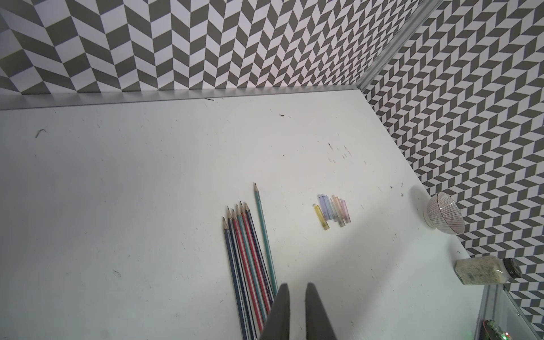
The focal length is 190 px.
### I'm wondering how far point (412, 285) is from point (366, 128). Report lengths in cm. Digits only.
41.6

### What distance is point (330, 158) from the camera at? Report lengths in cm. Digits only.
46.4

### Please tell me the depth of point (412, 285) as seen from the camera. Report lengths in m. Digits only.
0.380

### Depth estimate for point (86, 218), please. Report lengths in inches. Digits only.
9.4

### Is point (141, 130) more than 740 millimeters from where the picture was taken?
no

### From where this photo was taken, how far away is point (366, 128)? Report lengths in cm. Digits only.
59.0

